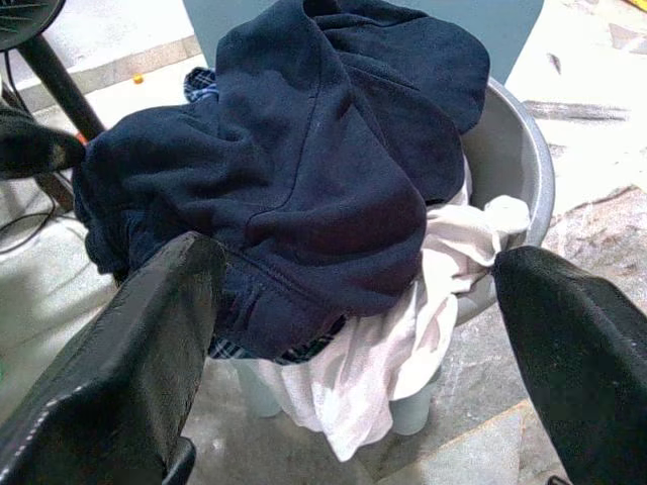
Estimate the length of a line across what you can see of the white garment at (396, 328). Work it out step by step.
Real size ≈ 21.2 cm
Edges: (292, 417), (528, 216)
Size in the image = √((528 − 292)² + (417 − 216)²) = 310 px
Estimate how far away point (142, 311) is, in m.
0.064
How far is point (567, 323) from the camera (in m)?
0.071
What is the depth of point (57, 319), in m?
0.901
